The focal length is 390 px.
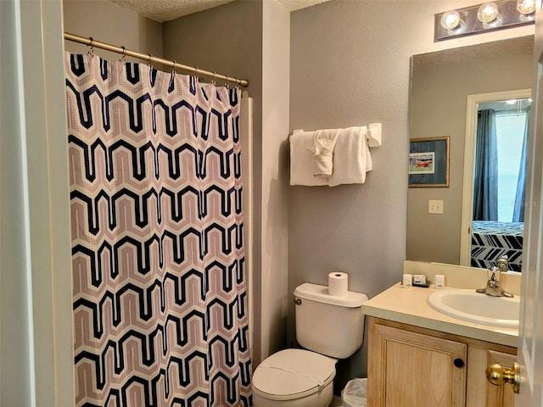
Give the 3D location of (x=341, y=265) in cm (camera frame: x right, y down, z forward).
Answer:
(42, 38, 237)

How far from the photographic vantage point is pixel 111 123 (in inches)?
65.4

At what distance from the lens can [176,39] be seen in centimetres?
262

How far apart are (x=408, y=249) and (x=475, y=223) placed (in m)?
0.36

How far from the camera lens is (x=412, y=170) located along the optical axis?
6.89ft

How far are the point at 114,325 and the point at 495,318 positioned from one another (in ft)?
5.50

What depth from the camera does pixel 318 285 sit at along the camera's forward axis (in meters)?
2.44

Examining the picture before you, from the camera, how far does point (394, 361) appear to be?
66.4 inches

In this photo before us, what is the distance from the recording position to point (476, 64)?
6.24ft

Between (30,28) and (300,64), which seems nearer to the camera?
(30,28)

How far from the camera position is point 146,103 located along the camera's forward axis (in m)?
1.74

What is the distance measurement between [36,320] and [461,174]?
1.95 metres

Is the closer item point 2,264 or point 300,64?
point 2,264

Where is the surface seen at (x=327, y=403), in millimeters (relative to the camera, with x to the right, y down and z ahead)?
(285, 1025, 2010)

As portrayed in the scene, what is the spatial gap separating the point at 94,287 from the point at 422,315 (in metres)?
1.35

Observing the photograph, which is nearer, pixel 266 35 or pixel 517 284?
pixel 517 284

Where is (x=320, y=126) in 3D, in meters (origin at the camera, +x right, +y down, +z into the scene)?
(0.30, -0.47, 2.40)

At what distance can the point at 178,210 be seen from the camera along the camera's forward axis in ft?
6.35

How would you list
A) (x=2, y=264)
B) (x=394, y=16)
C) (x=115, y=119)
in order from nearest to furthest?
(x=2, y=264) → (x=115, y=119) → (x=394, y=16)

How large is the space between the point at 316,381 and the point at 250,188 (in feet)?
3.61

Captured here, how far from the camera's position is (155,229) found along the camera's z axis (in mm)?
1797

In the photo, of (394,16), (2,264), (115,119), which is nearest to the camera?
(2,264)

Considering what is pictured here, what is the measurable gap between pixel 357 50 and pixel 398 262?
1.22 meters
